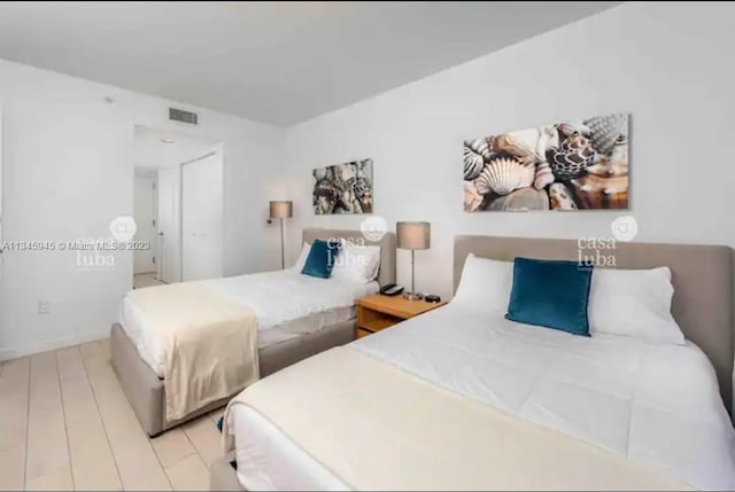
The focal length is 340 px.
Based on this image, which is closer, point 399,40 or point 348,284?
point 399,40

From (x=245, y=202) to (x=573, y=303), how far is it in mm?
3676

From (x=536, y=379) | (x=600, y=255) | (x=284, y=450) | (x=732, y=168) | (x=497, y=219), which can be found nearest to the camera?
(x=284, y=450)

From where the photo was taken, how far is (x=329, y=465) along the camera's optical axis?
33.7 inches

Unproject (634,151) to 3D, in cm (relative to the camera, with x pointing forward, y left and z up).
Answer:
(192, -152, 54)

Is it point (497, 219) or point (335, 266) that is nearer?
point (497, 219)

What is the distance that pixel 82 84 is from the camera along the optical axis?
2977mm

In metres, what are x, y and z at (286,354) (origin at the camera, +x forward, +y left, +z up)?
(2.30, 0.55, -0.75)

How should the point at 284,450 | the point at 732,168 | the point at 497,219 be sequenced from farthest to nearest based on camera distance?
the point at 497,219
the point at 732,168
the point at 284,450

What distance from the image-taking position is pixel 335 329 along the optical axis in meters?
2.61

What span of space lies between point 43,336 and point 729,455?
167 inches

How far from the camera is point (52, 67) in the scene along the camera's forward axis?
2.76 meters

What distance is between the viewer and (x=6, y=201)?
2.68 m

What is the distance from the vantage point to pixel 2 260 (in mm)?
2668

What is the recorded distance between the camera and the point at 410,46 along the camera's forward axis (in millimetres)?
2316

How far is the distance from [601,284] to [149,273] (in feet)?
23.7

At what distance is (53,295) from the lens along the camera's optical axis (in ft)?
9.62

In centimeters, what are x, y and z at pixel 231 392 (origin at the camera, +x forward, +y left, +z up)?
(204, 82, -89)

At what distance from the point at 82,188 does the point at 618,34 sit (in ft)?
13.7

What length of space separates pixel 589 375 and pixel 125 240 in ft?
12.6

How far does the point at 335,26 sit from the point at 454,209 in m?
1.54

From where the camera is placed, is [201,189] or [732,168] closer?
[732,168]

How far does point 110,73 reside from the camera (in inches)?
112
